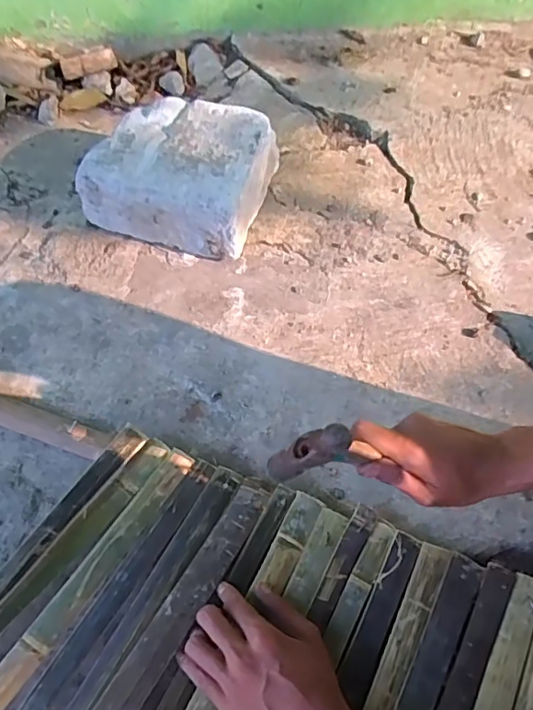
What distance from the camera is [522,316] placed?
710mm

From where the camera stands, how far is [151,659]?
442 millimetres

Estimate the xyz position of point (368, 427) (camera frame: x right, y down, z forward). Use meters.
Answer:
(0.084, 0.061, 0.432)

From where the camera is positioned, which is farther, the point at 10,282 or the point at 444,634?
the point at 10,282

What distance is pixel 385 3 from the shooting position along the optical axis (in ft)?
3.27

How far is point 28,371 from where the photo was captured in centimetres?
68.4

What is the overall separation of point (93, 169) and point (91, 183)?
1.7cm

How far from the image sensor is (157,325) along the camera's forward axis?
0.71m

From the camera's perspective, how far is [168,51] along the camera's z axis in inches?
40.95

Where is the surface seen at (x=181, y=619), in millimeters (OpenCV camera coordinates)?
(-79, 245, 464)

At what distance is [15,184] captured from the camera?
34.58 inches

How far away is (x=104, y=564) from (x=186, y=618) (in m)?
0.10

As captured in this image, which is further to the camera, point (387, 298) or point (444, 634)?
point (387, 298)

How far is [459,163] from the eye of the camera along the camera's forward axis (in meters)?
0.85

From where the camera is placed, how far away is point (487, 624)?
0.47 metres

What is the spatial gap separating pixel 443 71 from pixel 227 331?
0.60m

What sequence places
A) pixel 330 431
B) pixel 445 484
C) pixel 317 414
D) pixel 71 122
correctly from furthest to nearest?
pixel 71 122 → pixel 317 414 → pixel 445 484 → pixel 330 431

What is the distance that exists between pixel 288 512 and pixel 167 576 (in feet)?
0.45

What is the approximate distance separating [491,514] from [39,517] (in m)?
0.49

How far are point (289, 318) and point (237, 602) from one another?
37.7cm

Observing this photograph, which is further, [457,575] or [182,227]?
[182,227]

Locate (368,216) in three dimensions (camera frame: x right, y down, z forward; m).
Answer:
(0.146, -0.193, 0.805)

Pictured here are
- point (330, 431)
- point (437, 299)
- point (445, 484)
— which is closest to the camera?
point (330, 431)
